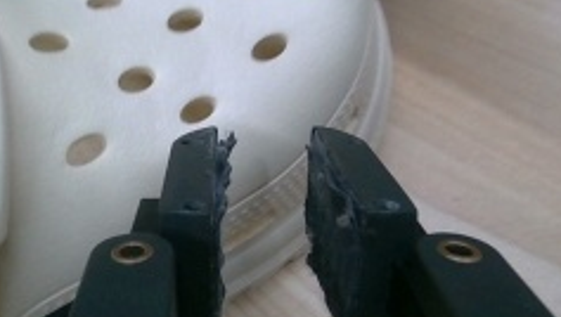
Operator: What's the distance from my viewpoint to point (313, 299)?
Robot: around 6.3 inches
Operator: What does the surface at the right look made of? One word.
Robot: wood
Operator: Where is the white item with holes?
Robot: on the pale wood-look surface
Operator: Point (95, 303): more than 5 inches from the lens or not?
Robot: no
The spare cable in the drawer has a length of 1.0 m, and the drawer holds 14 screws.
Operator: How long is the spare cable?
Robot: The spare cable is 1.0 m long.
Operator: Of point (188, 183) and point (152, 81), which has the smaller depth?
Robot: point (188, 183)
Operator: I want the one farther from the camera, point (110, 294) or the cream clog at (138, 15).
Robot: the cream clog at (138, 15)
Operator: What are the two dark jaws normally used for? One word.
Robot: gripping
